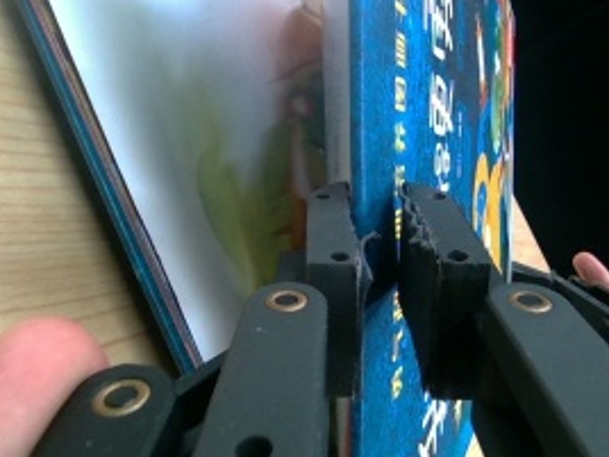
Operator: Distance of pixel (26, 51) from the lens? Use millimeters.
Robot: ~133 mm
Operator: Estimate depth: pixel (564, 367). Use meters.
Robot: ~0.058 m
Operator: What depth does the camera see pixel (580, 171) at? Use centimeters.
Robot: ~117.1 cm
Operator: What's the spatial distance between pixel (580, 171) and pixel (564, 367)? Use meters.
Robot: ~1.296 m
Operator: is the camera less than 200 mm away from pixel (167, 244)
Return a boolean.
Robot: true
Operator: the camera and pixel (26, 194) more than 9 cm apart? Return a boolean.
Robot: true
